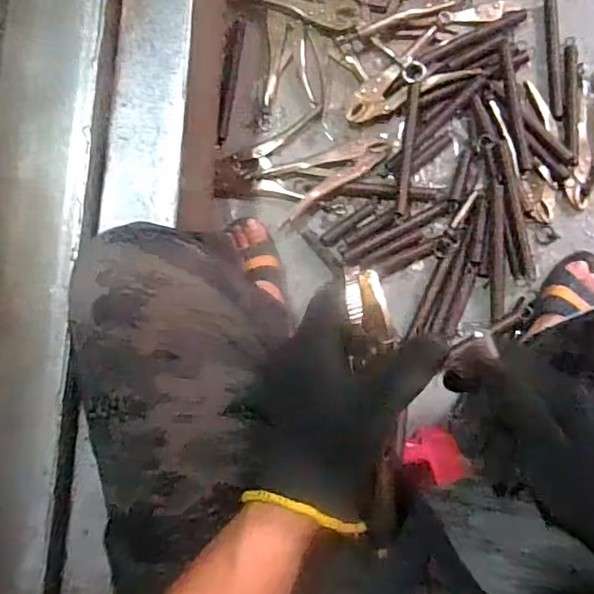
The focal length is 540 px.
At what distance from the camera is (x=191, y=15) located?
569 mm

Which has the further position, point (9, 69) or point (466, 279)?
point (466, 279)

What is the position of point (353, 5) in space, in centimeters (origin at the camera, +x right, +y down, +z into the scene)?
(9.0, -46.3, 80.3)

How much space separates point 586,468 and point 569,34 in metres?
0.70

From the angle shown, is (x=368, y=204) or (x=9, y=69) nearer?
(x=9, y=69)

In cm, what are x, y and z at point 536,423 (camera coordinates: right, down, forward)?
(18.9, 9.6, 43.6)

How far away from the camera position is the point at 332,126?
82.6cm

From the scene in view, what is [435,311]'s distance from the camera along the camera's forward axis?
0.81 meters

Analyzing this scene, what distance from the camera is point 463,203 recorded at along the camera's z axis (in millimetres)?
796

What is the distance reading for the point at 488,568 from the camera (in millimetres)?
418

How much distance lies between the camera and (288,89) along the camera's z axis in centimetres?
82.8

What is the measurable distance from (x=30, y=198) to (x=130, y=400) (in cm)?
29.2

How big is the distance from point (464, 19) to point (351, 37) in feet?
0.61

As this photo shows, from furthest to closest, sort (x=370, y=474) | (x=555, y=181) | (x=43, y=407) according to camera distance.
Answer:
(x=555, y=181) → (x=43, y=407) → (x=370, y=474)

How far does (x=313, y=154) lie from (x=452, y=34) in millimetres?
288

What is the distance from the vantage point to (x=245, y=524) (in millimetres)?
341

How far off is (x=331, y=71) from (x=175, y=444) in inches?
26.07

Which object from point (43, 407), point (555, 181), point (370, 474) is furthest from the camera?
point (555, 181)

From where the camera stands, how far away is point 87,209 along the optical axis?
0.54 meters

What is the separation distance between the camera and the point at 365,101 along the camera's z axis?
2.618ft

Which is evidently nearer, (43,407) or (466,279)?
(43,407)

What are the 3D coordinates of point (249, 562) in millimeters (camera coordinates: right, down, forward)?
(-26, 148, 333)

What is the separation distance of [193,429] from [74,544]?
29.3 centimetres
